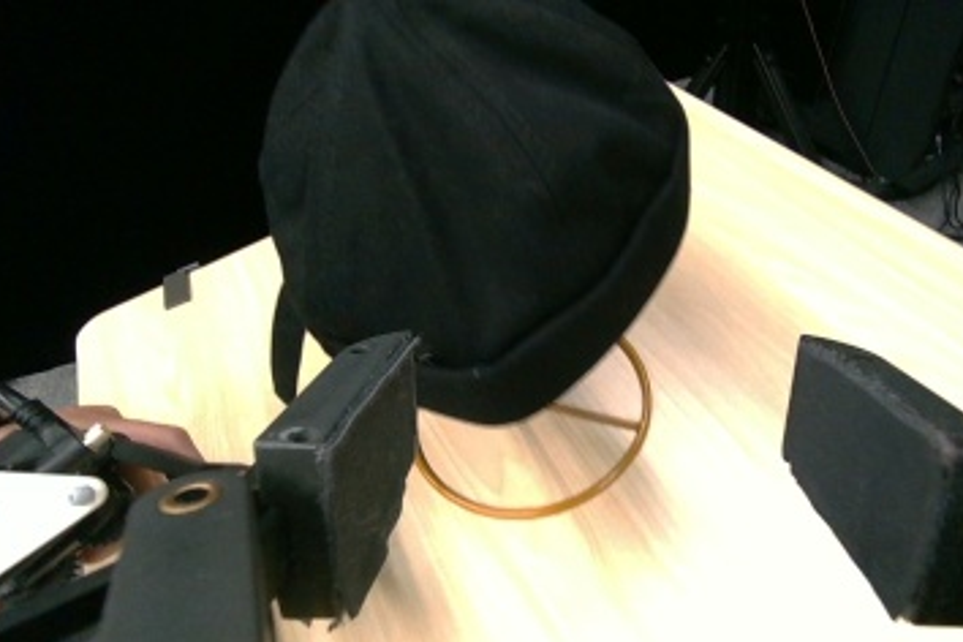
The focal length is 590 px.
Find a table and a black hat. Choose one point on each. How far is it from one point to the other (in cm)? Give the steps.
Table: at (727, 542), depth ≈ 31.0 cm
Black hat: at (471, 191), depth ≈ 17.5 cm
Difference in the image plane ≈ 19.4 cm
Depth difference = 31.0 - 17.5 = 13.5 cm
Straight-line distance = sqrt(difference in the image plane^2 + depth difference^2) = sqrt(19.4^2 + 13.5^2) = 23.6 cm
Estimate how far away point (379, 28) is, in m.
0.177
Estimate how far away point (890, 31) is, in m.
1.206
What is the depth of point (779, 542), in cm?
30.6
